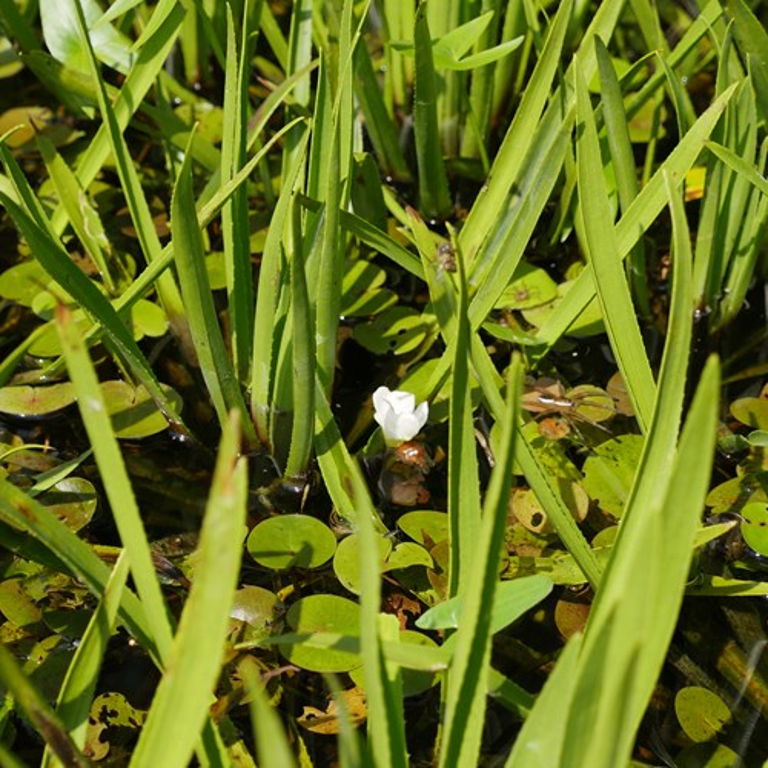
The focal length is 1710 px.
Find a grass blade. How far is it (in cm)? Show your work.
Position in the image: (610, 263)
Endpoints: (576, 66), (644, 432)
Apparent size = sqrt((644 - 576)**2 + (432 - 66)**2) = 372 px
Physical size ~ 16.0 cm
Distance = focal length * physical size / apparent size = 1710 * 16.0 / 372 = 73.5 cm
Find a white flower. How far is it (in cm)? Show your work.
Position in the image: (398, 415)
Endpoints: (377, 390), (417, 433)
Apparent size = sqrt((417 - 377)**2 + (433 - 390)**2) = 59 px
Physical size ~ 2.8 cm
Distance = focal length * physical size / apparent size = 1710 * 2.8 / 59 = 81.2 cm
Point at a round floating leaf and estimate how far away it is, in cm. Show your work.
Position in the image: (291, 542)
Endpoints: (248, 542), (335, 542)
Apparent size = 335 - 248 = 87 px
Physical size ~ 4.1 cm
Distance = focal length * physical size / apparent size = 1710 * 4.1 / 87 = 80.6 cm
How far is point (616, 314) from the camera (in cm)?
73.7
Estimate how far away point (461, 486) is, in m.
0.674
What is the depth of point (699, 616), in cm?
80.2
